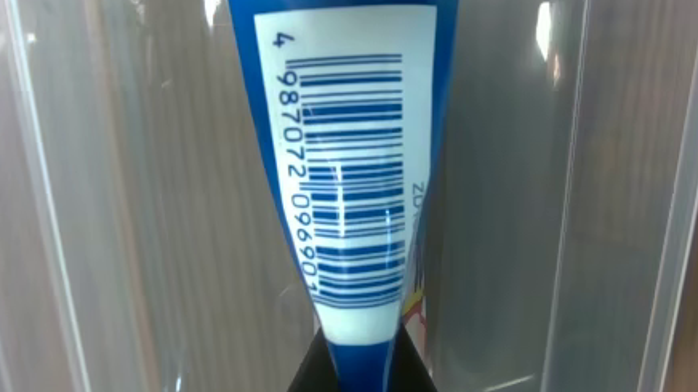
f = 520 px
(1) Point x=122, y=34 is how far from the camera?
Solution: Looks like 154 mm.
(2) Pick the farther one: point x=617, y=160 or point x=386, y=389.
Solution: Probably point x=617, y=160.
(3) the depth at point x=90, y=21?
Solution: Estimated at 151 mm.
(4) How much distance separates the camera from point x=583, y=330?
Solution: Depth: 251 mm.
(5) How far is point x=514, y=108 from where the picture was taken?
Solution: Maybe 200 mm.
